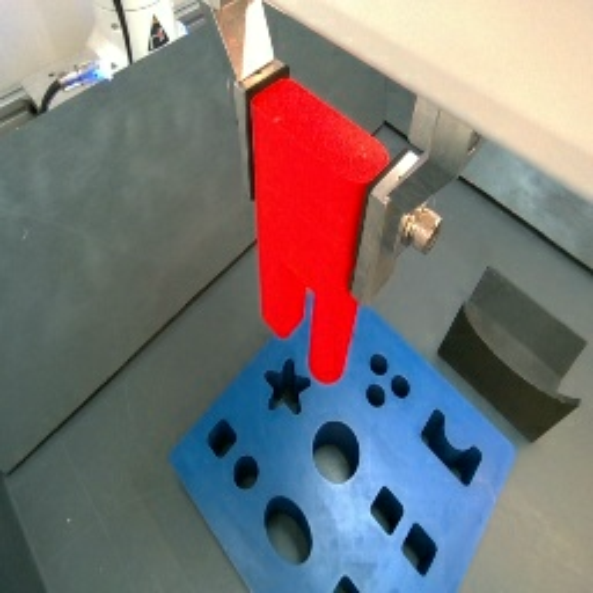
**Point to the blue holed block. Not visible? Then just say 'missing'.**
column 232, row 441

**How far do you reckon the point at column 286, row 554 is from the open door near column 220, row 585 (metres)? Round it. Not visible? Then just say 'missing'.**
missing

